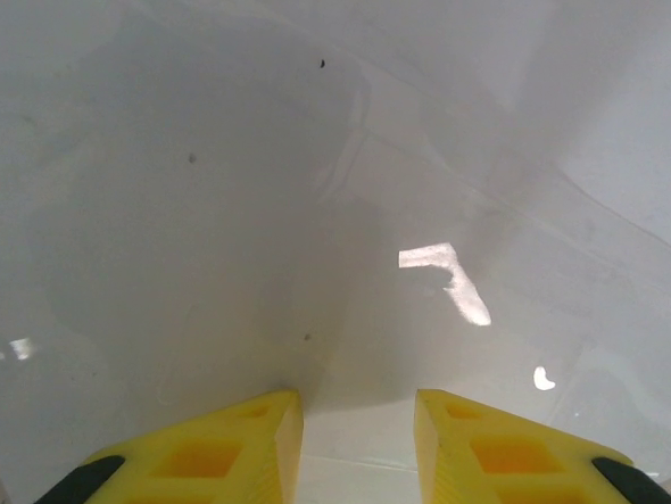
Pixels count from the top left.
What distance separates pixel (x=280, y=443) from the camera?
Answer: Pixel (x=280, y=443) sits about 7.4 cm away.
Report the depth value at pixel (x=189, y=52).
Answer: That's 6.7 cm.
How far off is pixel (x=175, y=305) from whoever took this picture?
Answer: It's 8.0 cm away.
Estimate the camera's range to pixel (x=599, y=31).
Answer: Around 8.1 cm.
